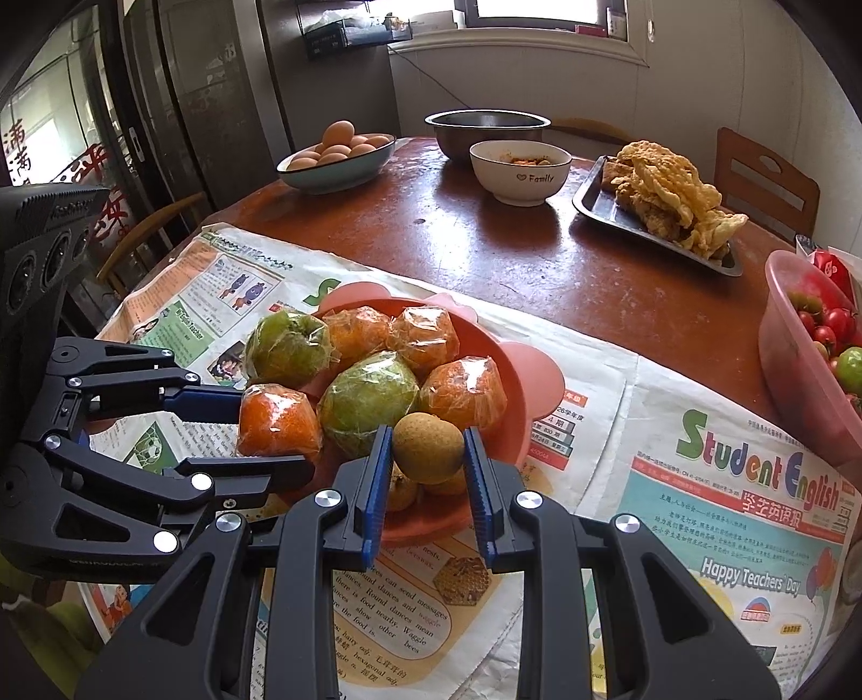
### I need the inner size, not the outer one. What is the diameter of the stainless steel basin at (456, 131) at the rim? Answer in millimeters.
172mm.

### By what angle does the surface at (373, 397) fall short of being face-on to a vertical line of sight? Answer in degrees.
11°.

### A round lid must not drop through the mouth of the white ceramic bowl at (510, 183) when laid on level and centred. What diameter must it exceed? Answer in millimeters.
110mm.

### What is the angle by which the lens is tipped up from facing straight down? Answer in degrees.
41°.

